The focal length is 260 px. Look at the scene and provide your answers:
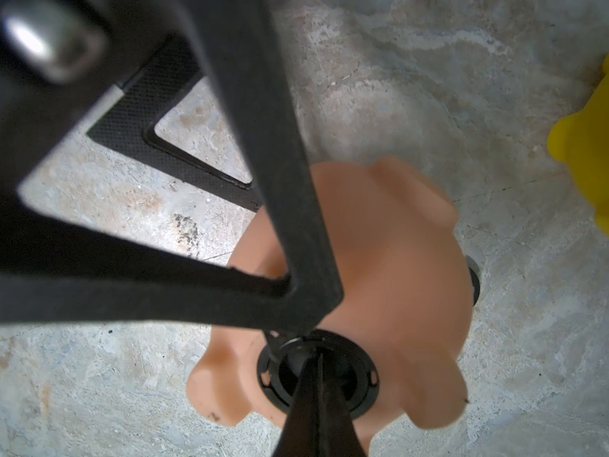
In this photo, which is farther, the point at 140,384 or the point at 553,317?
the point at 140,384

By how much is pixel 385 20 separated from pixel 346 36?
0.080 feet

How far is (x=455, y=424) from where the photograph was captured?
0.670ft

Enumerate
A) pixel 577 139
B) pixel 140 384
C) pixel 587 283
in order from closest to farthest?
pixel 577 139
pixel 587 283
pixel 140 384

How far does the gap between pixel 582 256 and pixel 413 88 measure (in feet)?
0.53

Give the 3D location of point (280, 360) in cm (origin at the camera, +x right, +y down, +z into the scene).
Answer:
(-0.8, 4.2, 8.8)

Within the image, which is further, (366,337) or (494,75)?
(494,75)

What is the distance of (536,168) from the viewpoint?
164mm

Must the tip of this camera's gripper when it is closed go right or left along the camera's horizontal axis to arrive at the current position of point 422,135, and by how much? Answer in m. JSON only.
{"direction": "right", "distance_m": 0.073}

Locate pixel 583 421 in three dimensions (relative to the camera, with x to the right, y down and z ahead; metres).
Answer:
(0.224, 0.144, 0.199)

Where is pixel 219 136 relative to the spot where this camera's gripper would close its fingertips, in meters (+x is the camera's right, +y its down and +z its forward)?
(-0.060, -0.107, 0.076)

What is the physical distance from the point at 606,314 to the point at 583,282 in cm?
3.2

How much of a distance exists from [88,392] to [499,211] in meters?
0.34

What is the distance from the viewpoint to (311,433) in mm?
65

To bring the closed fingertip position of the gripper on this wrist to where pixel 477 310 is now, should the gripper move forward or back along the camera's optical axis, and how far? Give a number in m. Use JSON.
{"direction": "forward", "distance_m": 0.090}

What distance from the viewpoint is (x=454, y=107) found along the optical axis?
16.0cm

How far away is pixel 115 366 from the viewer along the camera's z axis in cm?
21.1

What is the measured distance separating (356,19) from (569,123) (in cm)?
14.2

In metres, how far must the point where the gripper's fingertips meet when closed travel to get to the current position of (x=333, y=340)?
0.02

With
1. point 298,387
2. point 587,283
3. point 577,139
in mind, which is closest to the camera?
point 298,387

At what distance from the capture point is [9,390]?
220mm

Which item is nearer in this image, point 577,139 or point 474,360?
point 577,139

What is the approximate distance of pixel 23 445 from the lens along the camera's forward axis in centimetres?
23.0

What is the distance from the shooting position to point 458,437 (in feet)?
0.68

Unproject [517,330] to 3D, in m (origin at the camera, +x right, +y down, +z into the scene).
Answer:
(0.159, 0.071, 0.187)

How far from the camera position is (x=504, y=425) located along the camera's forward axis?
0.666 ft

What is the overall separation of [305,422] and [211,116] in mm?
166
